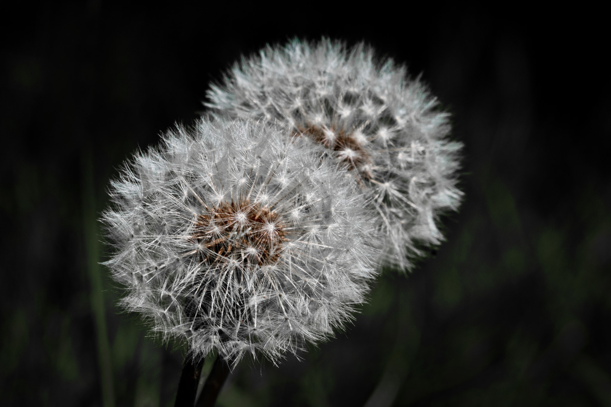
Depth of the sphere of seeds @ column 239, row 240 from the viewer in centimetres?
8.4
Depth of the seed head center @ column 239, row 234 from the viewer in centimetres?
8.3
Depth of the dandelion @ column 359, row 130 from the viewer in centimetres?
10.4
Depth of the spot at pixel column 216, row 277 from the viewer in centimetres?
8.3
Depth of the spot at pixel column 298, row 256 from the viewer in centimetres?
8.6
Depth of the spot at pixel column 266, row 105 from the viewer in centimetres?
10.5
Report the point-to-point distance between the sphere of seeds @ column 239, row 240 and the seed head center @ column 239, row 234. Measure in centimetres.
0.1
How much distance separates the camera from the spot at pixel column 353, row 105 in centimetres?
10.7
